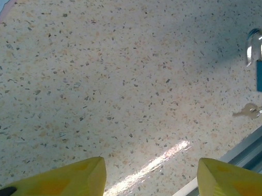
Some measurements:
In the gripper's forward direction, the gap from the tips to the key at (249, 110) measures 13.6 cm.
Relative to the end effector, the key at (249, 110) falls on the right.
